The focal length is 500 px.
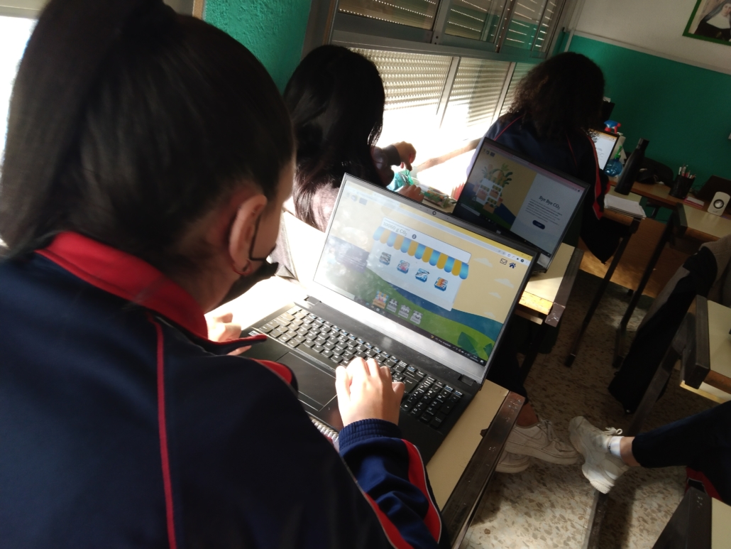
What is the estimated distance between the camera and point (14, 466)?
0.42 metres

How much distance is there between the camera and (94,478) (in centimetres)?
41

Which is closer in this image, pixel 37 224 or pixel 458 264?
pixel 37 224

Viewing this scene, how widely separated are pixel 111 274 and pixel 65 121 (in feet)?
0.47

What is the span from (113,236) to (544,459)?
176 centimetres

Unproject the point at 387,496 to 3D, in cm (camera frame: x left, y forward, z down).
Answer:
(-3, 66, 29)

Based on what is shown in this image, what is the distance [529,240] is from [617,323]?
1.74 meters

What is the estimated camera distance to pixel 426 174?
2.79 metres

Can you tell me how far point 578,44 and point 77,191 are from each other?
5.40 metres

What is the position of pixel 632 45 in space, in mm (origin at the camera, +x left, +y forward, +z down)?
(-2423, 4555, -2079)

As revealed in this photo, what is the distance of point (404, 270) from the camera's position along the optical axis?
1.08 m

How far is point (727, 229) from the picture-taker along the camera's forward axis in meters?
2.91

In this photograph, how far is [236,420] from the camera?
459mm

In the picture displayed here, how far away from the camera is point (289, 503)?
0.48 metres

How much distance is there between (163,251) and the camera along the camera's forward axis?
0.53m

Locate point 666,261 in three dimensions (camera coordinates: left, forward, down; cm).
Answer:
(-185, 309, -8)

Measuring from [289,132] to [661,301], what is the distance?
7.17ft

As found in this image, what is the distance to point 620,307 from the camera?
329cm

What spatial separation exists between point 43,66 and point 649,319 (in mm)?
2396

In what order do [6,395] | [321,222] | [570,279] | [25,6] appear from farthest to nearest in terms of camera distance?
[570,279] → [321,222] → [25,6] → [6,395]

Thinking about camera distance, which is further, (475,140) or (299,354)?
(475,140)

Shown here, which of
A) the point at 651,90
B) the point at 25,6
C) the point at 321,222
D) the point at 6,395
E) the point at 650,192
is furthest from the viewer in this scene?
the point at 651,90

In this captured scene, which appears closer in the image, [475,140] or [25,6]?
[25,6]
